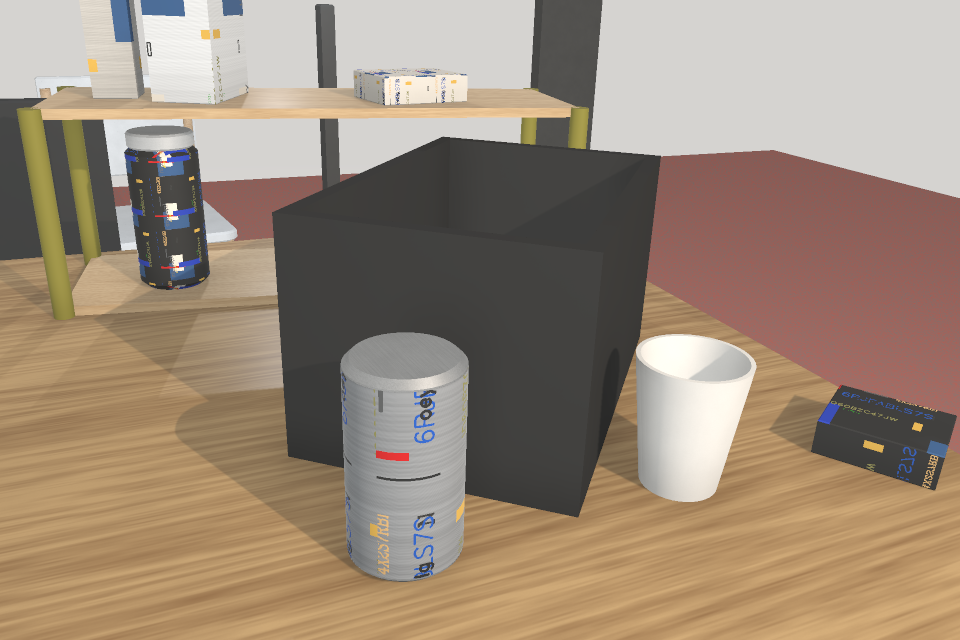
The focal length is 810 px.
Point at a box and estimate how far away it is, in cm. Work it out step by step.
Pixel: (410, 86)
Endpoints: (354, 88), (466, 85)
Size in pixels = sqrt((466 - 354)^2 + (88 - 85)^2) = 112 px
Real size ≈ 11.3 cm
Distance from the camera = focal length * real size / size in pixels = 810 * 11.3 / 112 = 81.7 cm
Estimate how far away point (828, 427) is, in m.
0.565
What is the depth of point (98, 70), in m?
0.751
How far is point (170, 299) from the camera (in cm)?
78.7
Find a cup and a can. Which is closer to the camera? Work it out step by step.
Cup: pixel (688, 412), depth ≈ 48.4 cm
Can: pixel (404, 454), depth ≈ 40.4 cm
Comparison: 40.4 < 48.4
Answer: can
